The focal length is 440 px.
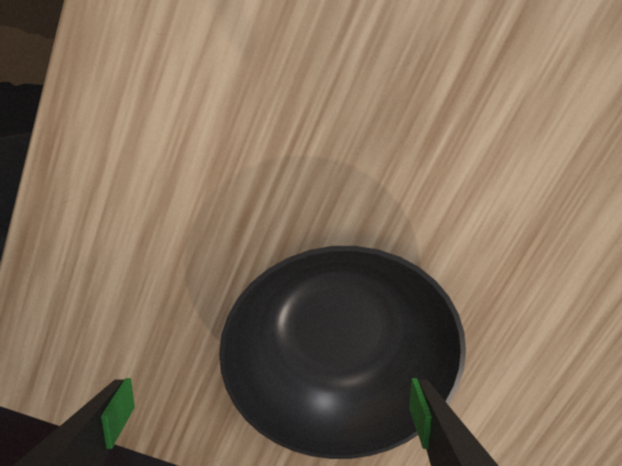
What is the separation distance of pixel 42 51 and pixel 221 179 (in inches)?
26.29

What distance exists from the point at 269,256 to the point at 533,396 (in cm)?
21.3

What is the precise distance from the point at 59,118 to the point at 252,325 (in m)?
0.17

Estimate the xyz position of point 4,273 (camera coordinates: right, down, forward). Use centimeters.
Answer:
(-19.7, 2.6, 28.5)

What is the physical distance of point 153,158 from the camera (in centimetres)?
26.3

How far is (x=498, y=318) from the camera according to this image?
29.5 centimetres

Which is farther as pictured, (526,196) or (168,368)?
(168,368)

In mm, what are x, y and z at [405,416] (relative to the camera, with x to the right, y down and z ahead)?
(60, 117, 283)

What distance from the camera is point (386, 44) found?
244 mm

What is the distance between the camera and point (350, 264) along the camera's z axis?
271mm

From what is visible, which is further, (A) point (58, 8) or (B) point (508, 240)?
(A) point (58, 8)

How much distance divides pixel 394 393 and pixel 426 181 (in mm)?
141

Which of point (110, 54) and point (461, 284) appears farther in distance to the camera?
point (461, 284)

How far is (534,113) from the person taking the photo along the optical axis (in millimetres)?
255

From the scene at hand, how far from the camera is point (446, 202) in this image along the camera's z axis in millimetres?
271

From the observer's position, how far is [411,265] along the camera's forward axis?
23.9 centimetres

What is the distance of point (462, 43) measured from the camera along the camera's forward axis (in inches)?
9.60
